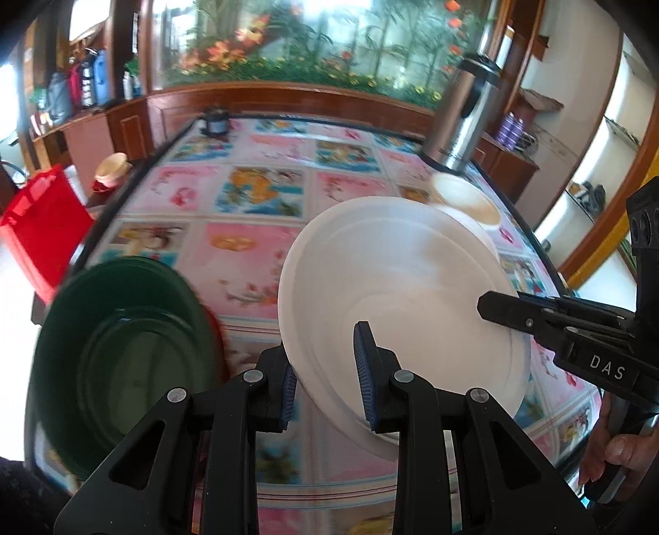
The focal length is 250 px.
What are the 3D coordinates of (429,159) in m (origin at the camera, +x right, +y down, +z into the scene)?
(0.242, -0.259, 0.524)

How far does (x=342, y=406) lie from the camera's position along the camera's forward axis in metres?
0.08

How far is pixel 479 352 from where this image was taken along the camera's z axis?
0.13m

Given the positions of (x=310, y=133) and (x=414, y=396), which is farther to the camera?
(x=310, y=133)

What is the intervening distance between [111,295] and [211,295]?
0.10 m

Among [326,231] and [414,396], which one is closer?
[414,396]

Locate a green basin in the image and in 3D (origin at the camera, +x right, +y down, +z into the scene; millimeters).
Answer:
(120, 358), at (-189, 82, 165)

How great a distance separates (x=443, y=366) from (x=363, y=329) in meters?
0.07

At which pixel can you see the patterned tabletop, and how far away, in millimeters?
(247, 247), 284 millimeters

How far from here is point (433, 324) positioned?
0.510 feet

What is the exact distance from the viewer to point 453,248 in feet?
0.53

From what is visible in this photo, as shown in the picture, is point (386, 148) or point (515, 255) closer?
point (515, 255)

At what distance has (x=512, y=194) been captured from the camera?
52.52 inches

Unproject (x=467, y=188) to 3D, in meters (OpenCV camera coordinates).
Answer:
(0.268, -0.154, 0.412)

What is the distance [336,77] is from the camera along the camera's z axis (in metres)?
1.00

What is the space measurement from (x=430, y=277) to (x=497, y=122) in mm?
1649

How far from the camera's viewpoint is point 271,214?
12.85 inches

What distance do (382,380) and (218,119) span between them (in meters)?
0.56

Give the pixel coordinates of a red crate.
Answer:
(37,231)

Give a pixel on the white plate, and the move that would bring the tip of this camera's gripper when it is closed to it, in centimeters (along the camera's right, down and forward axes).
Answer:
(396, 296), offset (4.6, -1.7, 3.2)

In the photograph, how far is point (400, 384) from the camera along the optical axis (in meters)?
0.07
